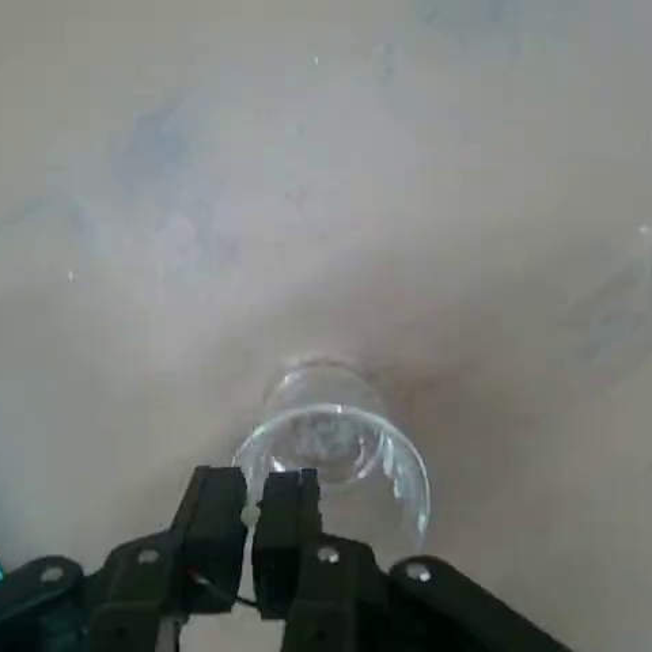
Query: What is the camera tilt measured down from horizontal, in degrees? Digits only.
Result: 83
